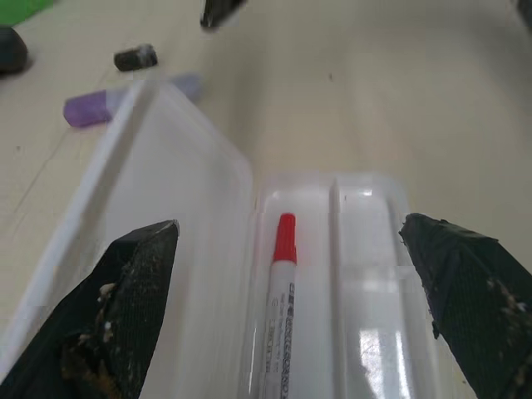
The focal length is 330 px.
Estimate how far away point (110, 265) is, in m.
0.070
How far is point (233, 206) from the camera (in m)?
0.213
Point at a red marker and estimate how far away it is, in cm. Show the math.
Pixel: (281, 291)
Opposite edges: (266, 305), (293, 307)
Size in pixels = sqrt((293 - 266)^2 + (307 - 305)^2) = 27 px
True size: about 1.5 cm
Depth = focal length * true size / size in pixels = 330 * 1.5 / 27 = 18.3 cm
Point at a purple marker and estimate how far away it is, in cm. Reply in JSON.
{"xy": [93, 108], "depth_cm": 31.7}
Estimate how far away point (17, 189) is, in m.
0.289
